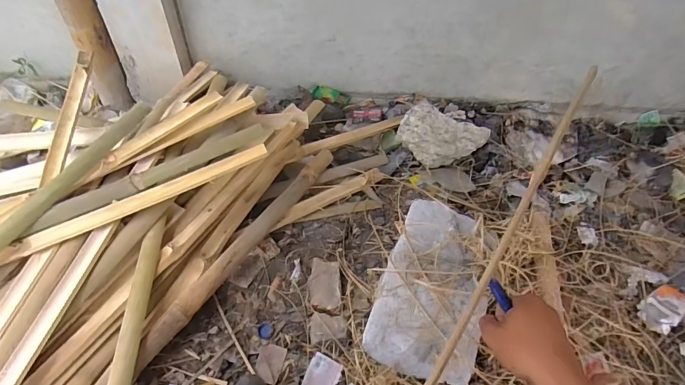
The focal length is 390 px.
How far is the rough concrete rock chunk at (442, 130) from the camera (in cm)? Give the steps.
Edges: (407, 111), (483, 145)
True size: about 23.2 cm
Apparent size = sqrt((483 - 407)^2 + (145 - 111)^2) = 83 px
Distance from the camera = focal length * true size / apparent size = 390 * 23.2 / 83 = 109.0 cm
